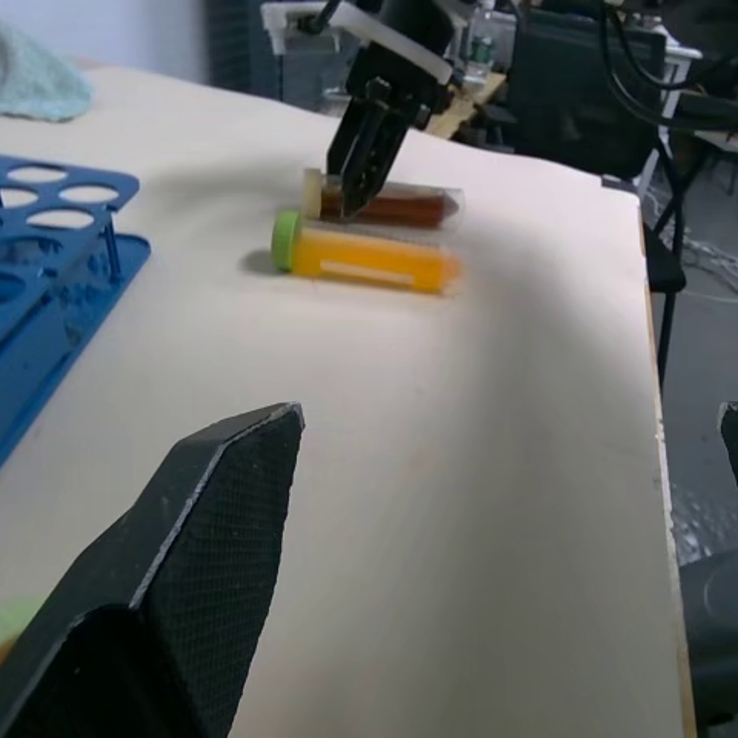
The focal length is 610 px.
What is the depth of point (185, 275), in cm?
33.9
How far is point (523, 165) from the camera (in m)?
0.633
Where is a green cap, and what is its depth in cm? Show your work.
Position in the image: (289, 219)
Endpoints: (277, 267), (291, 209)
Size in pixels = sqrt((291 - 277)^2 + (267 - 209)^2) = 60 px
Real size: about 3.5 cm
Distance = focal length * real size / size in pixels = 610 * 3.5 / 60 = 35.6 cm
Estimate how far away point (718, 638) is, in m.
0.362
